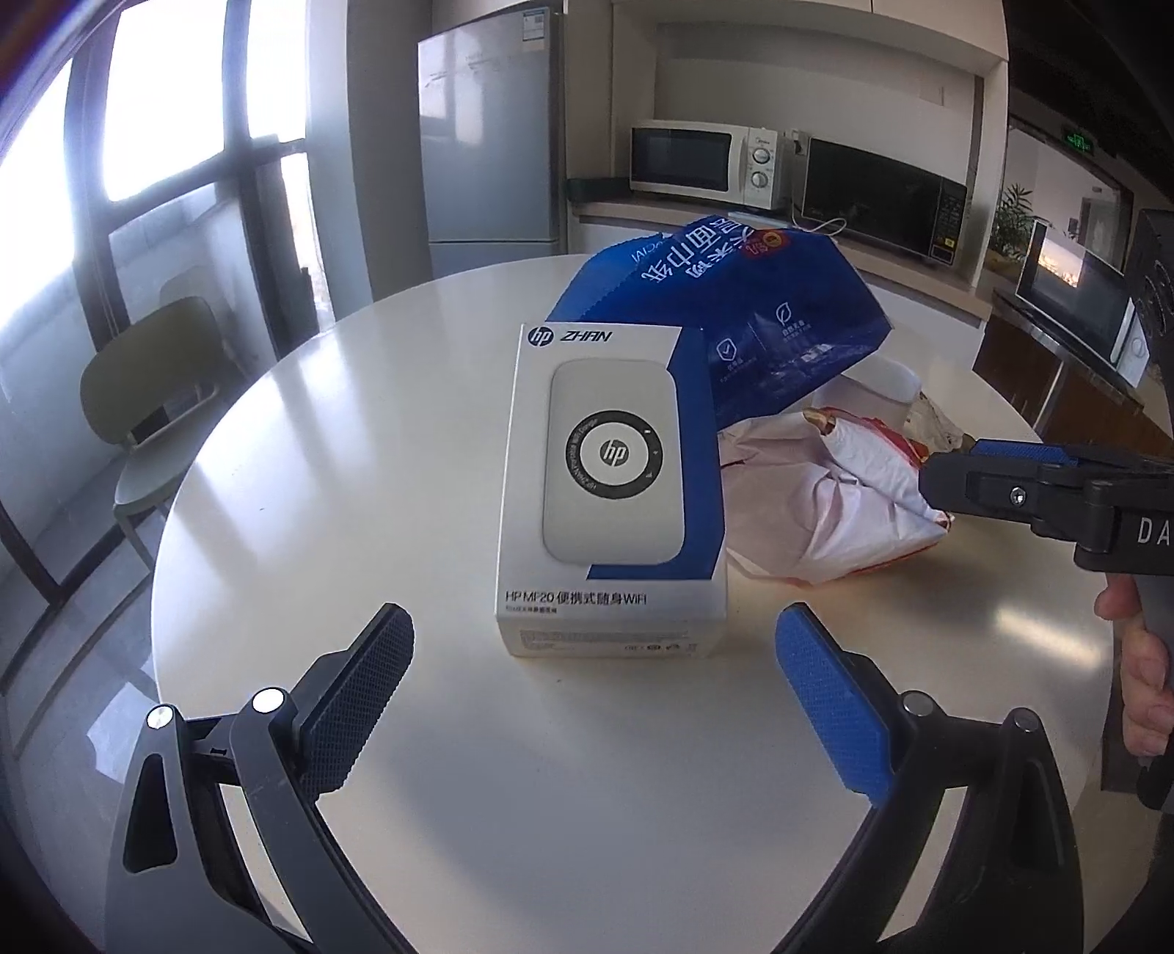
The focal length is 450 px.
width of the white box in scene: 7 cm
